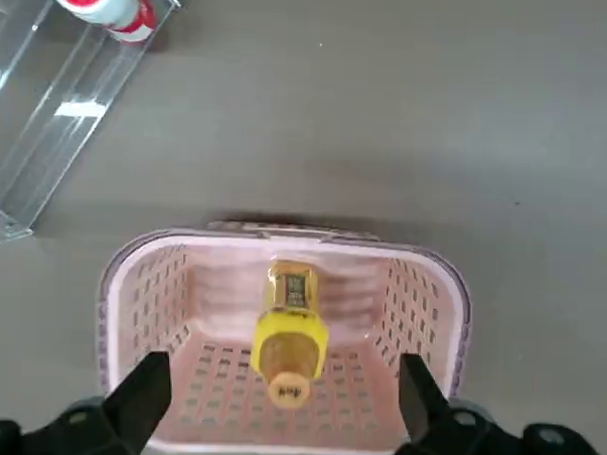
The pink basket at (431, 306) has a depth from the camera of 354 mm.
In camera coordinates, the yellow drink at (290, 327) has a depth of 310 mm.
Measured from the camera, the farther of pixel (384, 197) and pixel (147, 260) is pixel (384, 197).
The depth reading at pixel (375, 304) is 486 mm.
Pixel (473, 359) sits 521 mm from the camera.
